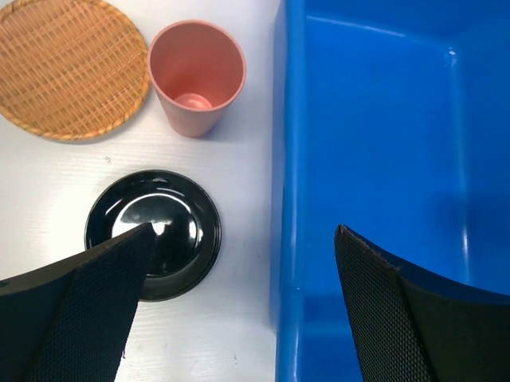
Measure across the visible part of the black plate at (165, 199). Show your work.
Physical span ≈ 14.7 cm
Edge pixels: (110, 186), (205, 275)
Apparent span = √((205 − 110)² + (275 − 186)²) = 130 px
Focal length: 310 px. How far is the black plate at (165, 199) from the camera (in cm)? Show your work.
Depth = focal length × physical span / apparent span = 310 × 14.7 / 130 = 35.1 cm
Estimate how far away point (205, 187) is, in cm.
39.0
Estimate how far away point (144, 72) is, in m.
0.367
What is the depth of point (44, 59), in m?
0.350
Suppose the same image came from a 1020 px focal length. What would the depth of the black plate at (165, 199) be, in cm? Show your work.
Depth = focal length × physical span / apparent span = 1020 × 14.7 / 130 = 115.3 cm
